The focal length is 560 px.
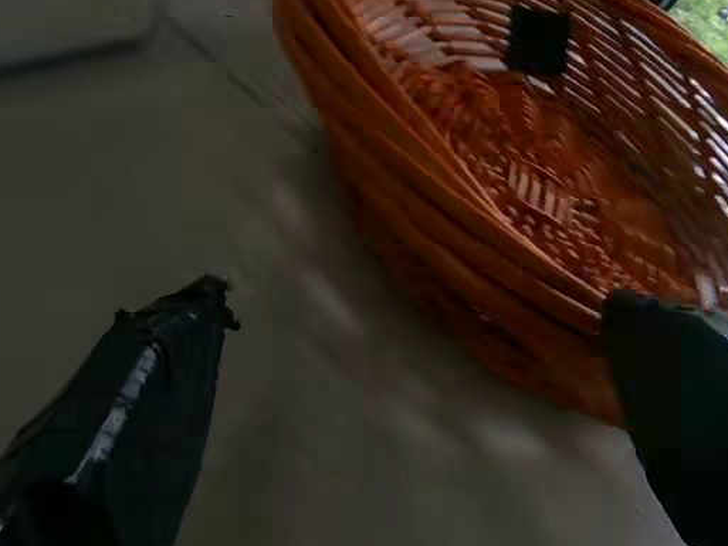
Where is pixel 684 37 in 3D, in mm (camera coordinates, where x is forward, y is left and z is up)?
(270, -156, 114)

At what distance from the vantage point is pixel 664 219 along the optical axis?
0.875 ft

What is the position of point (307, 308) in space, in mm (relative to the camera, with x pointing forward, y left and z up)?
(160, 16, -10)

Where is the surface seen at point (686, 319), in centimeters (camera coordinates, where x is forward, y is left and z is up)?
(7.9, -4.5, -0.7)

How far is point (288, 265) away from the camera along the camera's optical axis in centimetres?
16.7

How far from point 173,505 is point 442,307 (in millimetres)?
111

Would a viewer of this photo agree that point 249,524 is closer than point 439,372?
Yes

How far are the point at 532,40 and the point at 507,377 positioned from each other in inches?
7.12

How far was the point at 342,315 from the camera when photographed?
163 mm

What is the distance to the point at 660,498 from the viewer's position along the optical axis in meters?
0.083

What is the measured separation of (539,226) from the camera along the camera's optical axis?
0.223 meters

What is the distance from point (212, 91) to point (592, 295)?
149 mm

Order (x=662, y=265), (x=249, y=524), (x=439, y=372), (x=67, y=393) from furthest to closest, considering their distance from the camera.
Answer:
1. (x=662, y=265)
2. (x=439, y=372)
3. (x=249, y=524)
4. (x=67, y=393)

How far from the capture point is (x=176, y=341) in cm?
7.5

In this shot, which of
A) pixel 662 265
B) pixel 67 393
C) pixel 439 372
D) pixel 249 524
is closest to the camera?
pixel 67 393

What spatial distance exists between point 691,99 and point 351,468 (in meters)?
0.250

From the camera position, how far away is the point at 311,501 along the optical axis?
0.125 meters

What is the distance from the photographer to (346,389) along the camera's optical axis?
0.149m

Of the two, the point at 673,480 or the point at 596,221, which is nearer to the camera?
the point at 673,480

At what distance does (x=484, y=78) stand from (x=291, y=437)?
0.200 m

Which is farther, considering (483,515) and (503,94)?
(503,94)

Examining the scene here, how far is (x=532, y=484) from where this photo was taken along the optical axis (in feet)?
0.501

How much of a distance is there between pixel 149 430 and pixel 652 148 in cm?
28.1
